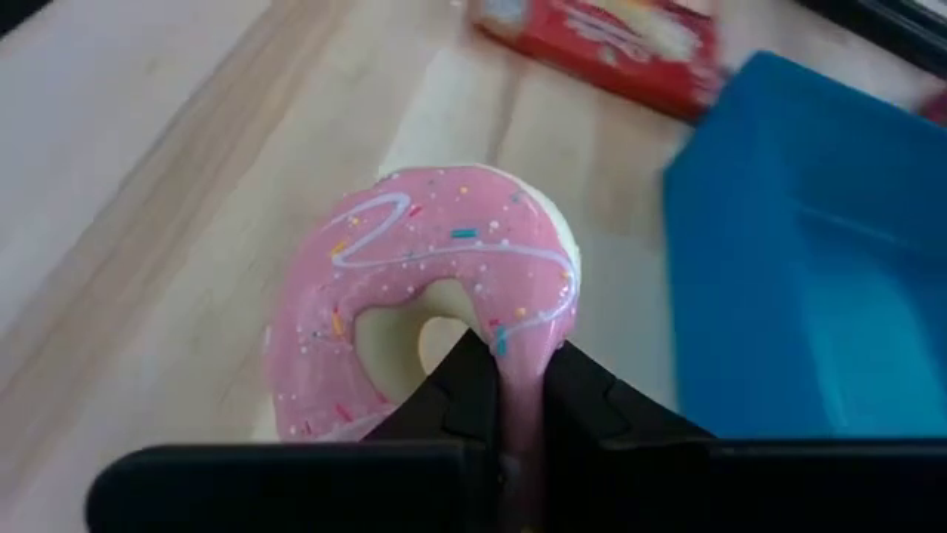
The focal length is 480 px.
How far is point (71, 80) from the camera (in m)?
0.17
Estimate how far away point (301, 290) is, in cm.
9.2
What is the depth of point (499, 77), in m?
0.24
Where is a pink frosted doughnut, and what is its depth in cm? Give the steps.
Location: (446, 243)
Edges: (283, 296), (573, 315)
Size in the image = √((573 - 283)² + (315 - 296)²) = 291 px
Real size ≈ 5.5 cm
Depth = focal length × real size / size in the image = 480 × 5.5 / 291 = 9.1 cm
